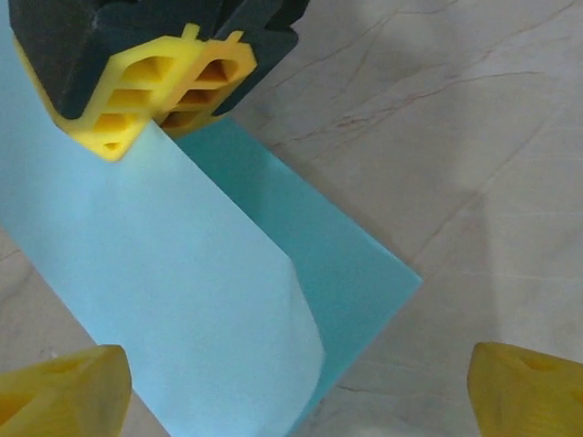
in the picture how much farther away the marbled table near (521,104) is than the spot at (50,107)
Roughly is fine.
Answer: Roughly 0.05 m.
From the camera's point of view, is the spot at (466,374) or the spot at (314,36) farther away?
Answer: The spot at (314,36).
I want to know how far the spot at (336,235) is from the camera. Roughly is fine.
Answer: Roughly 0.16 m.
Is it the spot at (48,383) or the spot at (289,131) that's farther from the camera?
Answer: The spot at (289,131).
